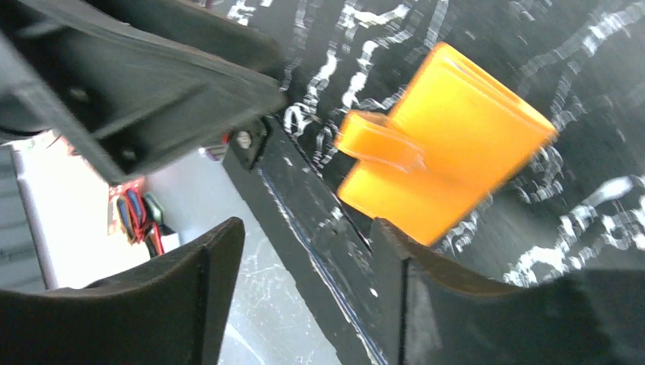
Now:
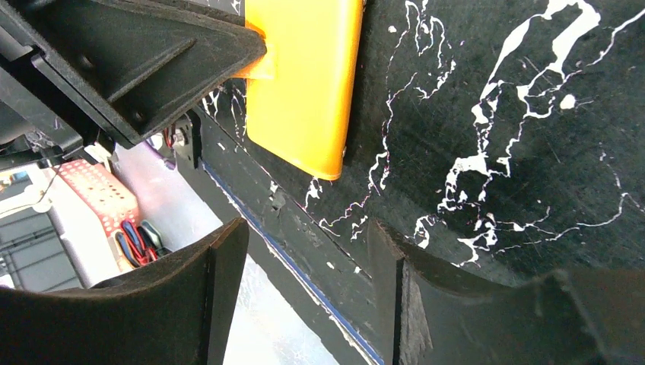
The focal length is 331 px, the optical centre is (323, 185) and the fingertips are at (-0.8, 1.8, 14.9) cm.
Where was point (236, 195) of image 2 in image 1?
[288, 207]
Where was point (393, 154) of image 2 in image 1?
[478, 226]
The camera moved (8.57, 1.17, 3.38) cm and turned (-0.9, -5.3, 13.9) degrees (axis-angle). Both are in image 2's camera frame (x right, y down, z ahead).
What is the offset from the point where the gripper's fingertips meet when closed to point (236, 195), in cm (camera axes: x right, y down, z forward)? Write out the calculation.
Same point in image 1: (288, 207)
Lens distortion: small
Corrected for the turn = (288, 207) rotated by (0.9, 5.3, -13.9) degrees = (324, 206)
Shift in x = 324 - 236 = 88 px
Pixels from centre = 324 - 323 = 1 px
Depth = (focal length * move right - pixels from centre * move ahead) / shift = (331 * 8.57 - 1 * 3.38) / 88 = (2836.67 - 3.38) / 88 = 2833.29 / 88 = 32.2 cm
Right of the camera = (x - centre x) * depth / focal length = (236 - 323) * 32.2 / 331 = -8.5 cm
Down from the camera = (y - centre y) * depth / focal length = (195 - 185) * 32.2 / 331 = 1.0 cm
Offset = (right, down, depth) - fingertips = (-8.5, 1.0, 32.2) - (-0.8, 1.8, 14.9) = (-7.7, -0.8, 17.3) cm
Between the fingers? no
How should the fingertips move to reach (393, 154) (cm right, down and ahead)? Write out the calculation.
Same point in image 1: (478, 226)
Lens distortion: small
Corrected for the turn = (478, 226) rotated by (0.9, 5.3, -13.9) degrees = (522, 179)
Shift in x = 522 - 393 = 129 px
Pixels from centre = 522 - 323 = 199 px
Depth = (focal length * move right - pixels from centre * move ahead) / shift = (331 * 8.57 - 199 * 3.38) / 129 = (2836.67 - 672.62) / 129 = 2164.05 / 129 = 16.8 cm
Right of the camera = (x - centre x) * depth / focal length = (393 - 323) * 16.8 / 331 = 3.6 cm
Down from the camera = (y - centre y) * depth / focal length = (154 - 185) * 16.8 / 331 = -1.6 cm
Offset = (right, down, depth) - fingertips = (3.6, -1.6, 16.8) - (-0.8, 1.8, 14.9) = (4.4, -3.4, 1.9) cm
Between the fingers? no
